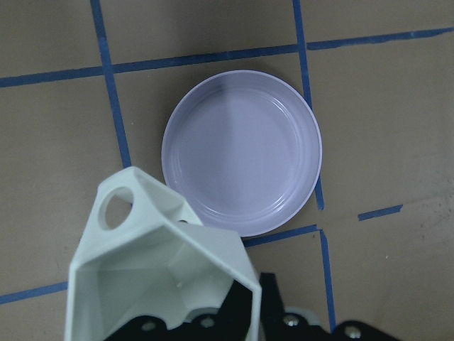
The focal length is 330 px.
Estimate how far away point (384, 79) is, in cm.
44.9
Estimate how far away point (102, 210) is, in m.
0.17
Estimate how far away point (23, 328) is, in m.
0.38
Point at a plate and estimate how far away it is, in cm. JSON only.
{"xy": [242, 154], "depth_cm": 41.0}
